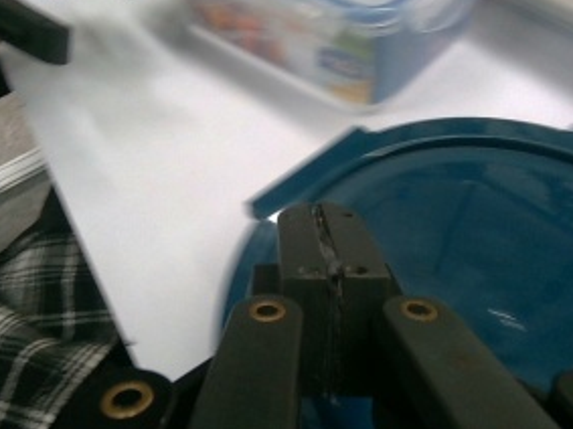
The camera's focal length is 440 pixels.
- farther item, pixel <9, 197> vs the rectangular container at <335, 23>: Pixel <9, 197>.
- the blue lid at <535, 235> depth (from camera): 16.3 centimetres.
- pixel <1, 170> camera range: 108.3 centimetres.
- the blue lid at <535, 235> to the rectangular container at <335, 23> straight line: 13.0 centimetres.
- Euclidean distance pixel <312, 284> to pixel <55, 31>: 20.1 centimetres.
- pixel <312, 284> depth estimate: 7.9 centimetres.
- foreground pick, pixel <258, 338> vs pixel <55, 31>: Pixel <258, 338>.
